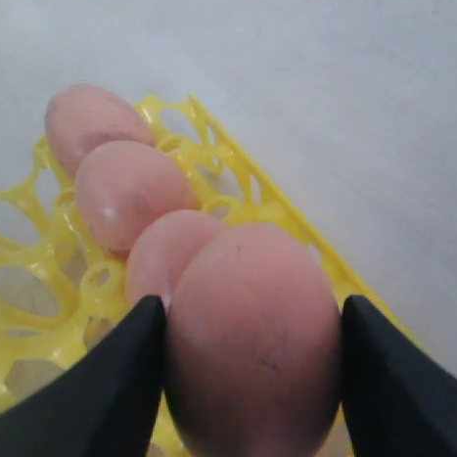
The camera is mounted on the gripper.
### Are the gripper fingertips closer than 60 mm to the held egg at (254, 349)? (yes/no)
yes

